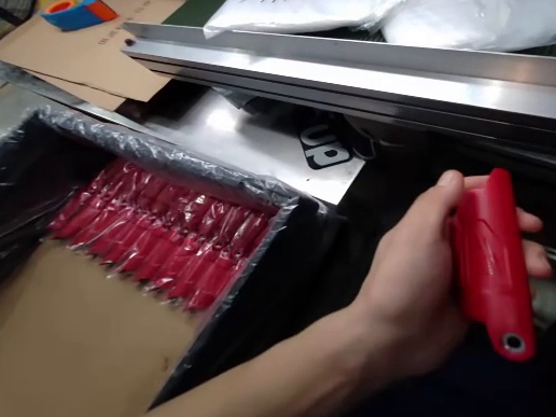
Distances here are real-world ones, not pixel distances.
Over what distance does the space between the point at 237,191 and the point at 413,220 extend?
0.898ft

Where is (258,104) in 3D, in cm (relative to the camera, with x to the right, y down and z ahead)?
(-4.3, -27.2, 66.7)

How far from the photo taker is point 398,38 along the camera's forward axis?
28.2cm

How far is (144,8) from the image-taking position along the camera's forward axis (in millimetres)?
771

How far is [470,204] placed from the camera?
0.20 metres

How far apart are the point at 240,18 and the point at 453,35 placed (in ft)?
0.80

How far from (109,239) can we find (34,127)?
263 millimetres

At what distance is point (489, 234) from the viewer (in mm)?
184

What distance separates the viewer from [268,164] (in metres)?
0.63

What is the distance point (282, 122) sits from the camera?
0.64m

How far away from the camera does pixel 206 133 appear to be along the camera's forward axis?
0.70m

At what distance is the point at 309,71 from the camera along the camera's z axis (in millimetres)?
342

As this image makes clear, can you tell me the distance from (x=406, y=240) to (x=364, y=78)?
0.753 ft

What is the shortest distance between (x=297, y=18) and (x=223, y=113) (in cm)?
38.6

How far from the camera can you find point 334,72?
32.3cm

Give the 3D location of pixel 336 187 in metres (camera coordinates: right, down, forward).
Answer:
(0.094, -0.043, 0.567)

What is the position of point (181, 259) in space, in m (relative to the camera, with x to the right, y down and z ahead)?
(-0.142, 0.097, 0.616)
